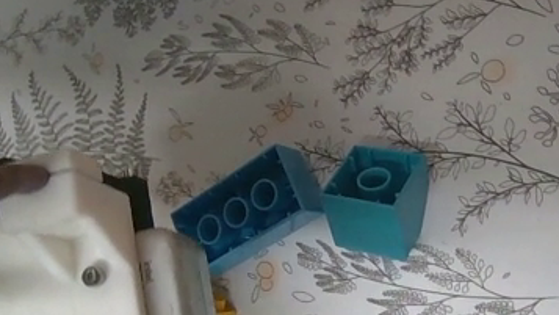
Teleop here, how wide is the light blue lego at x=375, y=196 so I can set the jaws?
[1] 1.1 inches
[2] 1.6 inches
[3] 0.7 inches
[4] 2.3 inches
[2] 1.6 inches
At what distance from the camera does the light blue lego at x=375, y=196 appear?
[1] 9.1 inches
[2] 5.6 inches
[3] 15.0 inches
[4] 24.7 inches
[1] 9.1 inches
